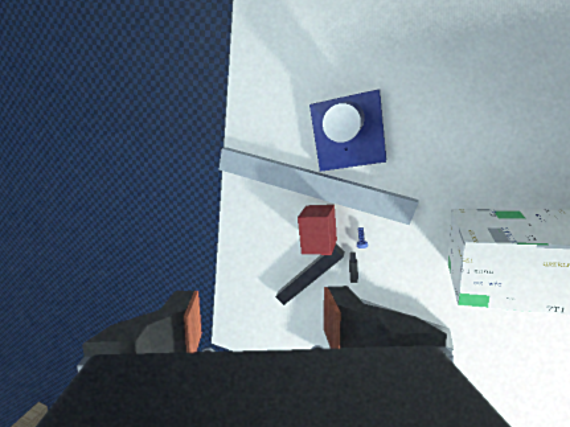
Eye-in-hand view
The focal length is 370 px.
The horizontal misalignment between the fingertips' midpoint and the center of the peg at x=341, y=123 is 5.3cm.
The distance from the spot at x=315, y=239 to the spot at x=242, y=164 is 14.6cm.
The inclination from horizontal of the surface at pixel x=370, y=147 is 0 degrees.
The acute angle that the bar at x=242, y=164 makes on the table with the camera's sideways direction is 13 degrees.
